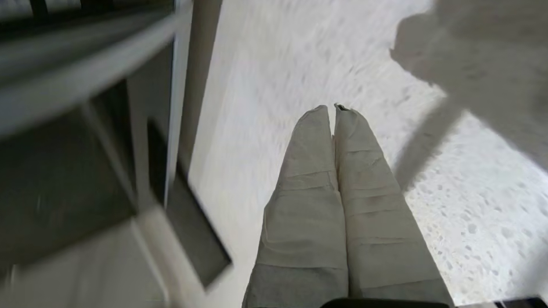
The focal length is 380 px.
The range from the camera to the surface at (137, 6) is 0.193m.
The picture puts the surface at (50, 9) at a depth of 0.167m.
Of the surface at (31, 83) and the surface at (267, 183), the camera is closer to the surface at (31, 83).
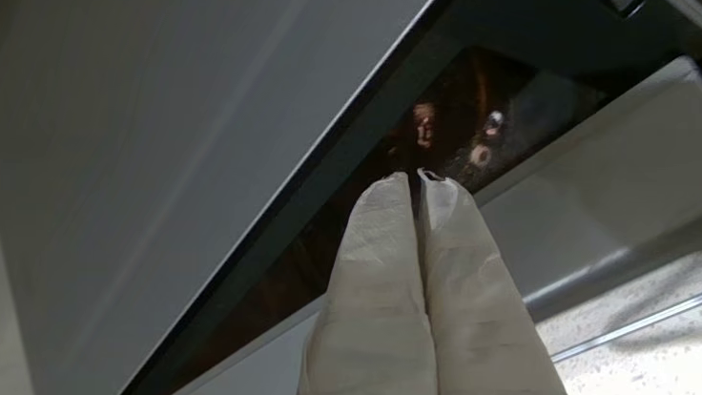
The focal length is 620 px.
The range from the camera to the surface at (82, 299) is 0.327m.
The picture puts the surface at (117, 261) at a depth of 0.293m.
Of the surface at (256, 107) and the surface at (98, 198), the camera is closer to the surface at (256, 107).
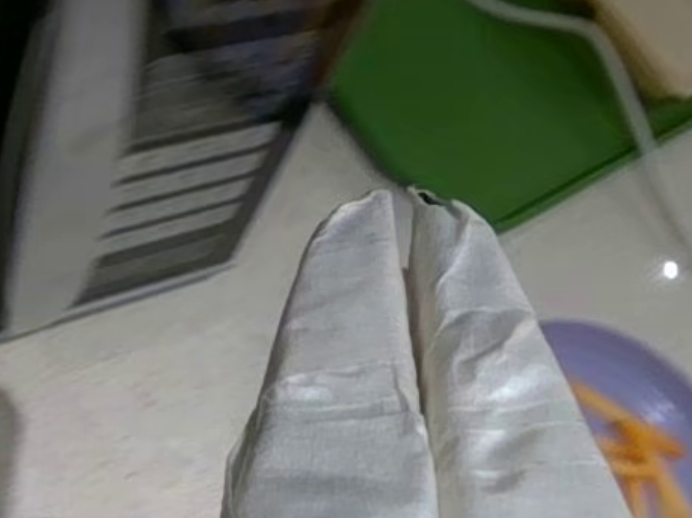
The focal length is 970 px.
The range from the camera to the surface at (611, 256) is 0.633m.
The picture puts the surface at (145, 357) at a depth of 0.486m.
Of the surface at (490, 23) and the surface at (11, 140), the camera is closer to the surface at (11, 140).
